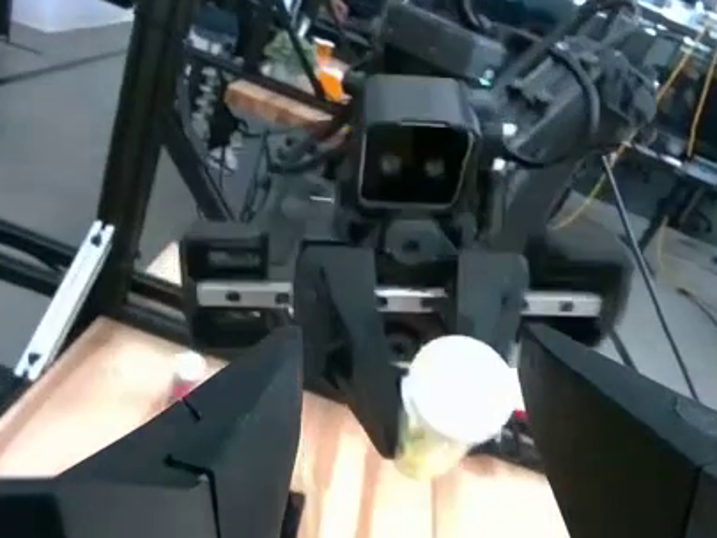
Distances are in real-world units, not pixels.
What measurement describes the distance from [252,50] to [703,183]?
3276 millimetres

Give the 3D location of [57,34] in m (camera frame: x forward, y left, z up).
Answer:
(3.803, 1.999, 1.561)

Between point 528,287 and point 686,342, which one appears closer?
point 528,287

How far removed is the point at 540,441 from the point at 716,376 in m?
3.35

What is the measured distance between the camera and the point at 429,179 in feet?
0.75

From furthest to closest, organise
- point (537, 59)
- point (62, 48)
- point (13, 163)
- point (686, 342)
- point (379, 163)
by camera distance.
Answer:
point (62, 48) > point (686, 342) > point (13, 163) > point (537, 59) > point (379, 163)

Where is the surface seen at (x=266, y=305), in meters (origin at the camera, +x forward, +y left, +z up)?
(0.238, 0.038, -0.015)

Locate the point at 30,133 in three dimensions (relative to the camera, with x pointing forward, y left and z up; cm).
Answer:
(254.7, 144.9, 60.1)

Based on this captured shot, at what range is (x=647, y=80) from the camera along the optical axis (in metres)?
0.48

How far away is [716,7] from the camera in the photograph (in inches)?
147.16

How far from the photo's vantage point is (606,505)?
7.7 centimetres

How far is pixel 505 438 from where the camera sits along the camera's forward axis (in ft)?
2.05

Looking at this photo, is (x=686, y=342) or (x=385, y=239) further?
(x=686, y=342)

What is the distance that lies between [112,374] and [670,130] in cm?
418.4

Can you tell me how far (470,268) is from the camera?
0.706 feet

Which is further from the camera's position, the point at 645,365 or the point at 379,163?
the point at 645,365

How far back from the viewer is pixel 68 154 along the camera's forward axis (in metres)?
2.51

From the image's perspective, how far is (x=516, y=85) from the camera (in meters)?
0.41

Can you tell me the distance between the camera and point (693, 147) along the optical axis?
3885mm

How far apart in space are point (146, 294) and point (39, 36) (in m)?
3.82

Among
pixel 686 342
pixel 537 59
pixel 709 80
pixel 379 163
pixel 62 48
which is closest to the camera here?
pixel 379 163

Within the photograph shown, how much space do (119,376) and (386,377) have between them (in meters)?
0.43

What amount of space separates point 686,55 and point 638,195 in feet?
3.25
